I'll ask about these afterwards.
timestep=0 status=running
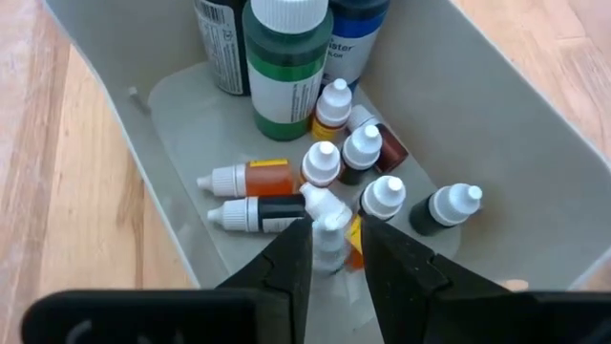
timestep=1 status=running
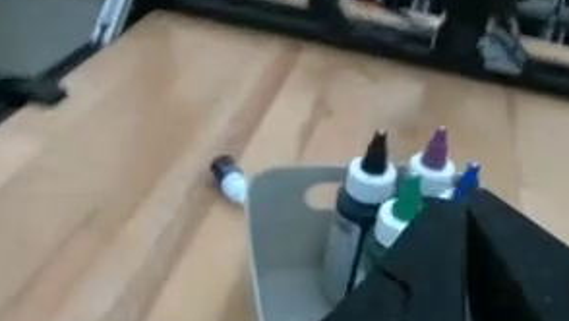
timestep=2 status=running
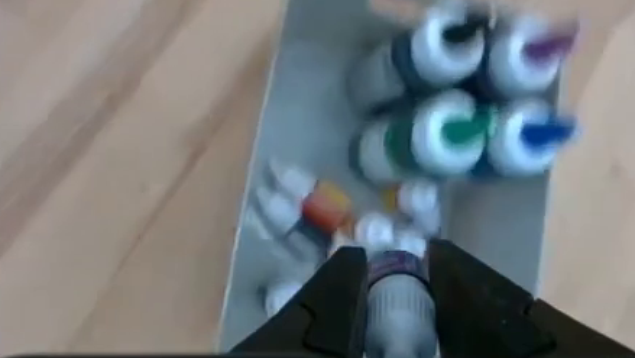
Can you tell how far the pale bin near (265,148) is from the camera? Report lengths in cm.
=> 26
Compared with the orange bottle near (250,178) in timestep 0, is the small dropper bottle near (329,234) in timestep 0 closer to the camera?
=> yep
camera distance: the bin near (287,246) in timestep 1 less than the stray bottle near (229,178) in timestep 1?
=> yep
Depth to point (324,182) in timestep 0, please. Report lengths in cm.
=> 14
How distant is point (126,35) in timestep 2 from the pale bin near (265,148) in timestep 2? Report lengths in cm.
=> 9
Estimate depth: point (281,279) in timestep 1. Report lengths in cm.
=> 41
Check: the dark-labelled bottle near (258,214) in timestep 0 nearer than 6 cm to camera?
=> nope
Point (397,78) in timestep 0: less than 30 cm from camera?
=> yep
